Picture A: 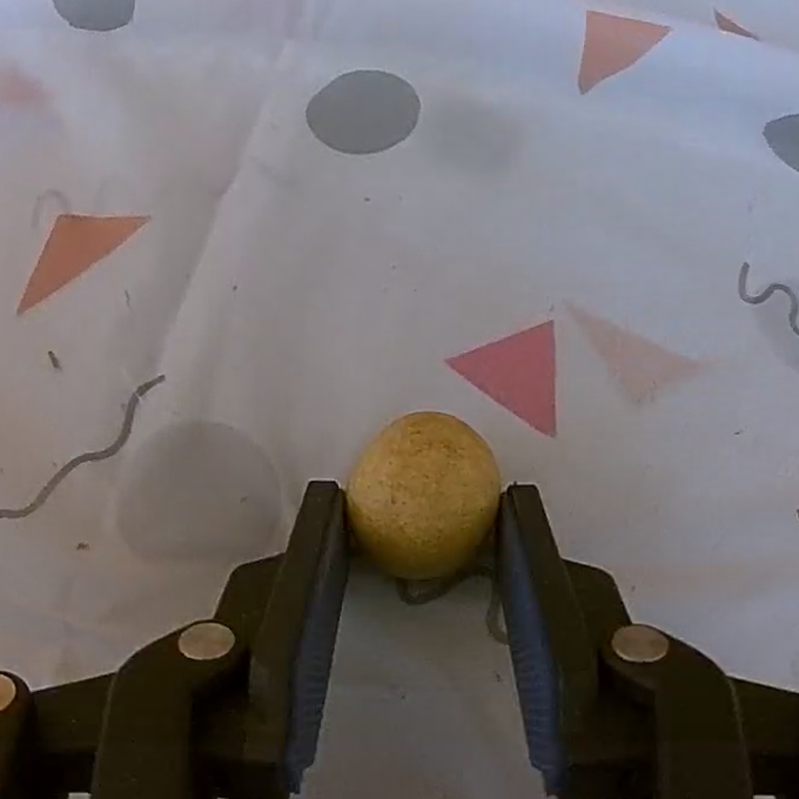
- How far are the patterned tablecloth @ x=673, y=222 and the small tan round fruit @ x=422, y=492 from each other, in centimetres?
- 10.9 cm
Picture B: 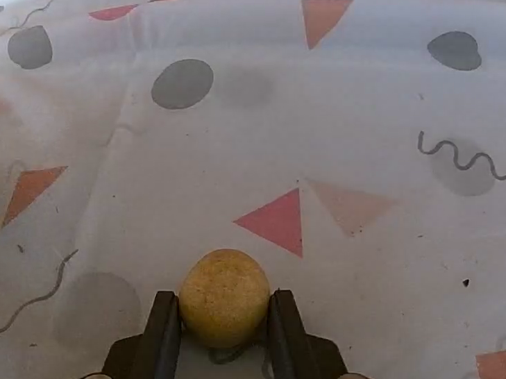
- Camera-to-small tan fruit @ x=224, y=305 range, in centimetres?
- 10.9 cm
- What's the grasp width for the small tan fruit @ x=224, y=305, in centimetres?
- 2.6 cm
